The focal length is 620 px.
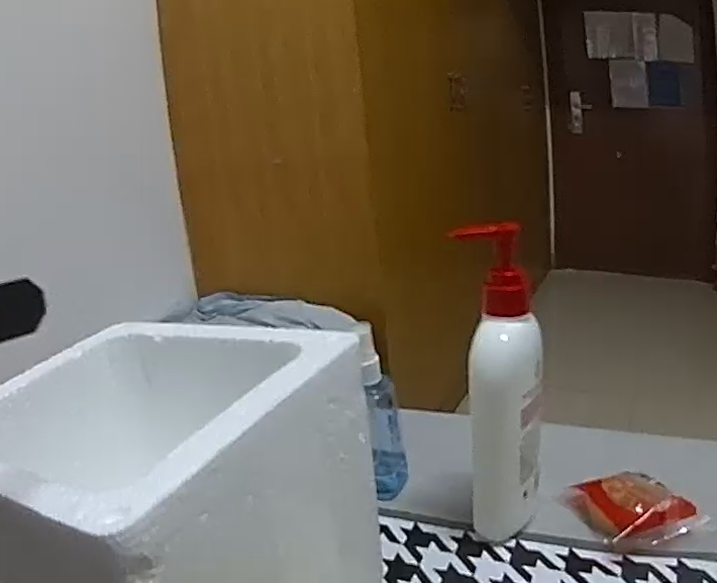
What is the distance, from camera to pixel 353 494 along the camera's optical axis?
29.3cm

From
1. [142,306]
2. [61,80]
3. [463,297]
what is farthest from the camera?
[463,297]

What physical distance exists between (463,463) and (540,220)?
3185 millimetres

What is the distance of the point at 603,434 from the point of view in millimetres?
467

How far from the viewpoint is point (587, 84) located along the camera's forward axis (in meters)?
3.357

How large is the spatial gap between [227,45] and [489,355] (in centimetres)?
138.1

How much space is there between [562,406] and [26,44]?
6.398 ft

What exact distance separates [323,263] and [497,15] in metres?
1.607

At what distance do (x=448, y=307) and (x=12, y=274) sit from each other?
1.296 metres

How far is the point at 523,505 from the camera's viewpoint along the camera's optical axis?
1.178ft

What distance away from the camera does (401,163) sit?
1582mm

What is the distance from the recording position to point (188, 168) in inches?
64.64

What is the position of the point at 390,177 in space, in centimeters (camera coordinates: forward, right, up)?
(153.1, 7.7, 28.7)

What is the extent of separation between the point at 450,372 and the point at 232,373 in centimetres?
176.3

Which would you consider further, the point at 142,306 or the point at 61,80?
the point at 142,306

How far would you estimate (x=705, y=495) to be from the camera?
0.371m

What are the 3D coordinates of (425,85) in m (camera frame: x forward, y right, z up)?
(1.722, 0.186, 0.604)

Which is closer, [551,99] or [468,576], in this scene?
[468,576]

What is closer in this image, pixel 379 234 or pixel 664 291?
pixel 379 234

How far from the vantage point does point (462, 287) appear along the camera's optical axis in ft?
6.927

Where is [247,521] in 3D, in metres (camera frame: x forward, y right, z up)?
(0.213, -0.041, -0.083)

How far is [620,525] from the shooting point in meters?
0.334

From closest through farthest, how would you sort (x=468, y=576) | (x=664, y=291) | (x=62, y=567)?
(x=62, y=567), (x=468, y=576), (x=664, y=291)
